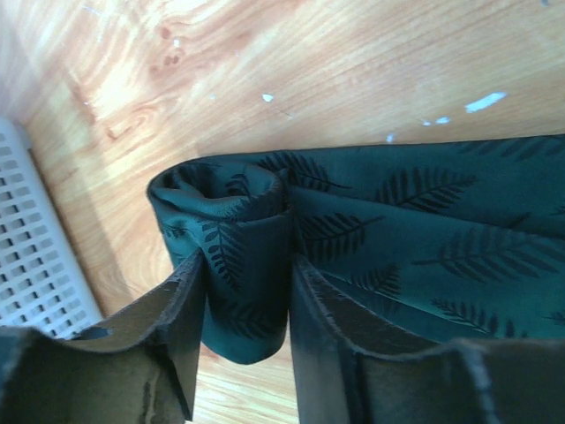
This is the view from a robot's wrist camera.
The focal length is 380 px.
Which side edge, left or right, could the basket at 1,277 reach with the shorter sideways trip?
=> left
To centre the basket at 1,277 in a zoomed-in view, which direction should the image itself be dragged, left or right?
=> right
